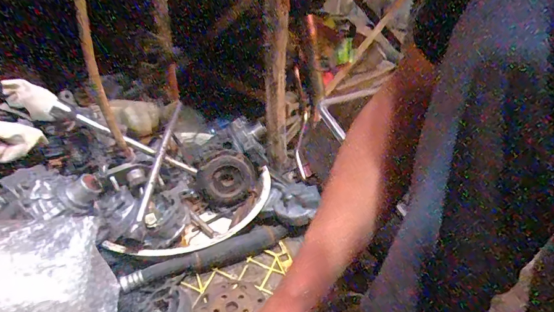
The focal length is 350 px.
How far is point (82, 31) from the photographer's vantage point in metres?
0.552

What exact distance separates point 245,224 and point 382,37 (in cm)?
63.6

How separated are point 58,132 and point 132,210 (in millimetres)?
180

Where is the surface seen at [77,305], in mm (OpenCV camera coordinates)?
(-225, 169, 394)

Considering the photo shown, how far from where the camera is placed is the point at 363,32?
2.915ft

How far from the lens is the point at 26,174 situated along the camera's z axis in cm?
51.1

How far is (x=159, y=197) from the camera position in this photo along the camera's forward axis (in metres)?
0.660

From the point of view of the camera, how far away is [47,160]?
591 mm

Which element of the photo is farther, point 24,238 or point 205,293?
point 205,293

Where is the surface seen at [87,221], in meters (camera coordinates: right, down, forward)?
(-0.229, 0.079, 0.422)

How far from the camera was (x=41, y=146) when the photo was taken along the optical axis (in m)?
0.573

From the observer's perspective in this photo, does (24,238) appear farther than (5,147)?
No

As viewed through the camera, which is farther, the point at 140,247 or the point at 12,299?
the point at 140,247

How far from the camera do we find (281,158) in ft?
2.642

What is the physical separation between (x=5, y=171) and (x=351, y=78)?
2.570 ft

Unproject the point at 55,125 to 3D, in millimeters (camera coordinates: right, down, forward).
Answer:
(-371, -51, 585)

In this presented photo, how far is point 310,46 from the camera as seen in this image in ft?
2.584

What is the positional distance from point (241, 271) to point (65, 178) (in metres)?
0.318

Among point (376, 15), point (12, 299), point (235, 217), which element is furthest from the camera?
point (376, 15)

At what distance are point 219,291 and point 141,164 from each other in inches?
10.32

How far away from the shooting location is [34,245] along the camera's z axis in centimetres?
39.8

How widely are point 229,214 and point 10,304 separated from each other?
0.391 m

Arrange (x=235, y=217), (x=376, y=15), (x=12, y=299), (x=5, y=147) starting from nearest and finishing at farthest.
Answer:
(x=12, y=299) < (x=5, y=147) < (x=235, y=217) < (x=376, y=15)
